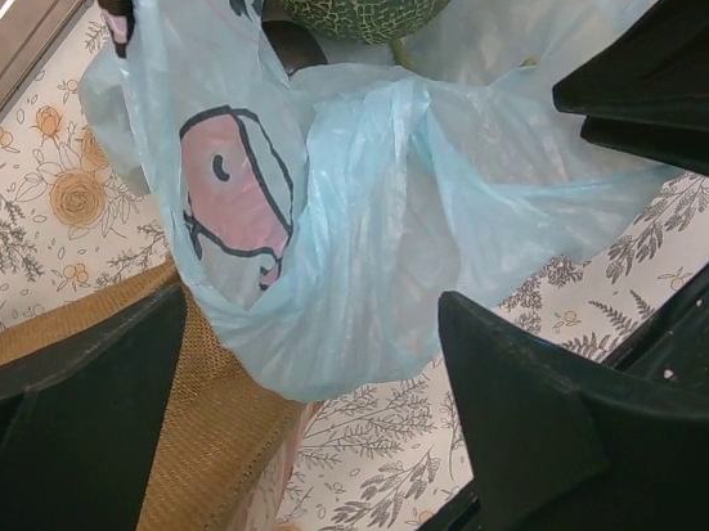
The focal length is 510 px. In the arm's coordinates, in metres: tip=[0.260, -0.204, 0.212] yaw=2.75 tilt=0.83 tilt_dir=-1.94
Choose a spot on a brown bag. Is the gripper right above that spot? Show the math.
Brown bag: at (225, 427)
Spot straight below the gripper: (319, 252)
Gap right in the image: about -0.042 m
Gap up in the image: about -0.075 m
Image right, in the arm's axes = (cos(yaw), sin(yaw)) = (cos(2.75), sin(2.75)) = (-0.924, 0.382)
Image up, in the arm's axes = (-sin(yaw), cos(yaw)) = (-0.382, -0.924)
Move = gap right * image right + gap up * image up = -0.042 * (-0.924, 0.382) + (-0.075) * (-0.382, -0.924) = (0.067, 0.053) m
Goal = tip + move = (0.260, -0.204) + (0.067, 0.053) = (0.327, -0.151) m
Distance to move = sqrt(0.067^2 + 0.053^2) = 0.085 m
Lined up (within 0.02 m)? 0.085 >= 0.02, so no
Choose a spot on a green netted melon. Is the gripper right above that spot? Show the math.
Green netted melon: at (342, 0)
Spot straight below the gripper: (319, 252)
Gap right in the image: about 0.012 m
Gap up in the image: about 0.133 m
Image right, in the arm's axes = (cos(yaw), sin(yaw)) = (cos(2.75), sin(2.75)) = (-0.924, 0.382)
Image up, in the arm's axes = (-sin(yaw), cos(yaw)) = (-0.382, -0.924)
Move = gap right * image right + gap up * image up = 0.012 * (-0.924, 0.382) + 0.133 * (-0.382, -0.924) = (-0.062, -0.118) m
Goal = tip + move = (0.260, -0.204) + (-0.062, -0.118) = (0.198, -0.322) m
Distance to move = sqrt((-0.062)^2 + (-0.118)^2) = 0.133 m
Lined up (within 0.02 m)? 0.133 >= 0.02, so no
